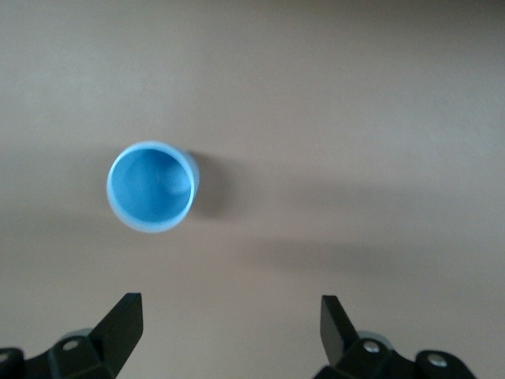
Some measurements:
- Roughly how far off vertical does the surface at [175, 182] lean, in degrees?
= 87
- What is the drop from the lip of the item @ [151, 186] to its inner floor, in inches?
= 4
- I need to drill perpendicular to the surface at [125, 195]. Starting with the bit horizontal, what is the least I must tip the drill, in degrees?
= 6
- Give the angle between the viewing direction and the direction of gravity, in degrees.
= 10
